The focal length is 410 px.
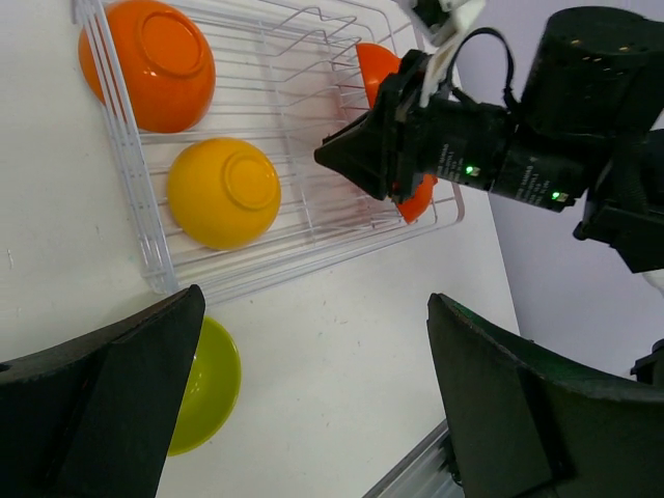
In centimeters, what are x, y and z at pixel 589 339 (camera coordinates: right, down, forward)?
(52.0, 17.7, 80.7)

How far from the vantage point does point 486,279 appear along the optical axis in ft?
2.592

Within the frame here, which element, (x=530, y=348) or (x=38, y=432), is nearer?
(x=38, y=432)

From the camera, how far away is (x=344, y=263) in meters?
0.542

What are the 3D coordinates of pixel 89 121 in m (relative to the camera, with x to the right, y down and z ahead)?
(-0.214, -0.115, 0.356)

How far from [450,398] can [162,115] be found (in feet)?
1.111

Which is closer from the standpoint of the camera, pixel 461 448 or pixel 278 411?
pixel 461 448

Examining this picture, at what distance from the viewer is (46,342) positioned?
12.42 inches

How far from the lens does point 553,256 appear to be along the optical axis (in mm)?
817

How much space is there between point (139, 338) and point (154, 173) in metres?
0.328

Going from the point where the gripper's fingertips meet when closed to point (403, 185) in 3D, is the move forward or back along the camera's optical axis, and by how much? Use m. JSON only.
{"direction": "forward", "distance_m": 0.164}

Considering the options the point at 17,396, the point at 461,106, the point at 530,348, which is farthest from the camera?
the point at 461,106

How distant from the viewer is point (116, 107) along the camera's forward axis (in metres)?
0.316

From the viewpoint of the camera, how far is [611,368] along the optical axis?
2.593ft

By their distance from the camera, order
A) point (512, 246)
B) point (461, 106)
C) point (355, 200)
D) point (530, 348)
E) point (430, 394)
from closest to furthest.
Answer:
point (530, 348) → point (461, 106) → point (355, 200) → point (430, 394) → point (512, 246)

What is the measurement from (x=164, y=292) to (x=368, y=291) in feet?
0.918

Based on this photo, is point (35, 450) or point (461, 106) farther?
point (461, 106)

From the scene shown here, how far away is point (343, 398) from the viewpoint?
20.12 inches

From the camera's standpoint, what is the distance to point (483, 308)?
769 mm

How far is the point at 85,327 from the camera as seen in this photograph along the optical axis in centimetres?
33.5

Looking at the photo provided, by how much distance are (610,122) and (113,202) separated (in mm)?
380

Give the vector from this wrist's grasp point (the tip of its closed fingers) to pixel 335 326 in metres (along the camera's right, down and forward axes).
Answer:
(0.012, 0.077, 0.368)

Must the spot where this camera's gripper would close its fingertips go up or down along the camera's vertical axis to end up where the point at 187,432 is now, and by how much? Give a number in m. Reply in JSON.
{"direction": "down", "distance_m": 0.137}

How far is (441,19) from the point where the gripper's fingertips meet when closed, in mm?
193

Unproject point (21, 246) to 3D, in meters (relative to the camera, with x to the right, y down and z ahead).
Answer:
(-0.241, -0.004, 0.313)

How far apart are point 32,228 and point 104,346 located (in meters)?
0.299

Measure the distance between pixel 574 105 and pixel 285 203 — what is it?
1.069 ft
